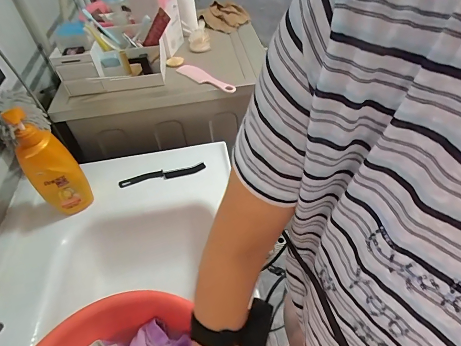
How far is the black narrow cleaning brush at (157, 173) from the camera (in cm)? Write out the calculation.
Opposite edges: (118, 183), (205, 166)
Actual size across the line of sight: about 21.7 cm
Apparent size = sqrt((205 - 118)^2 + (183 - 166)^2) = 89 px
Focal length: about 310 px
Depth = focal length * actual size / apparent size = 310 * 21.7 / 89 = 75.6 cm
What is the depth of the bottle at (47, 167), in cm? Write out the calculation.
Opposite edges: (7, 110), (82, 211)
Actual size across the line of sight: about 24.5 cm
Apparent size = sqrt((82 - 7)^2 + (211 - 110)^2) = 126 px
Depth = focal length * actual size / apparent size = 310 * 24.5 / 126 = 60.3 cm
